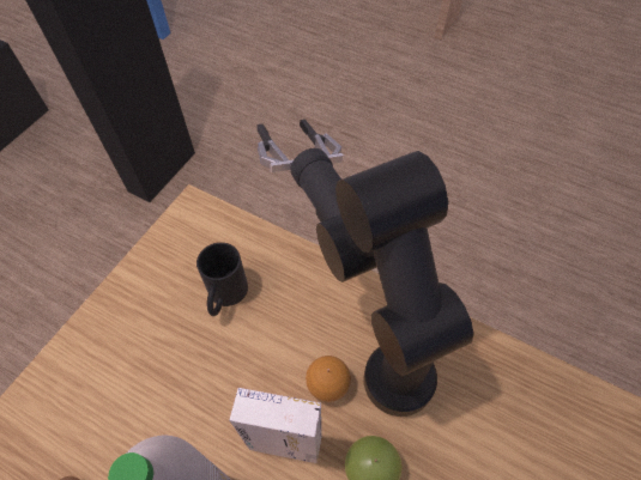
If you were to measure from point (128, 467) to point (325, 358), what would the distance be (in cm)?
35.0

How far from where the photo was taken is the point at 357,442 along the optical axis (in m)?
0.635

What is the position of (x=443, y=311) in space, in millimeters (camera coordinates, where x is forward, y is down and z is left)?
(530, 76, -131)

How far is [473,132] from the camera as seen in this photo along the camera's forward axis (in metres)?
2.065

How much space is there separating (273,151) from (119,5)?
0.970 m

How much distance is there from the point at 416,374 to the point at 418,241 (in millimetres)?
196

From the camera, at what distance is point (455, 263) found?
1728 millimetres

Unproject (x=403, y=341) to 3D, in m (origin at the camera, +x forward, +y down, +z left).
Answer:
(0.515, 0.105, -0.086)

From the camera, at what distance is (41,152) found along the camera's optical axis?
2.023m

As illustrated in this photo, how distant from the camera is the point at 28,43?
2.401m

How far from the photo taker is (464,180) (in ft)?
6.330

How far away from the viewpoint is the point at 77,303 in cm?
165.5

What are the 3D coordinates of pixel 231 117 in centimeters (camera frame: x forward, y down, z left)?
(212.1, -51.2, 37.1)

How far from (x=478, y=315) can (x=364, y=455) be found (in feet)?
3.641

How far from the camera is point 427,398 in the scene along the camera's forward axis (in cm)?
68.0

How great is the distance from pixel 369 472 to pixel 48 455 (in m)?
0.438

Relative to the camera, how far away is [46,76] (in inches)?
89.55
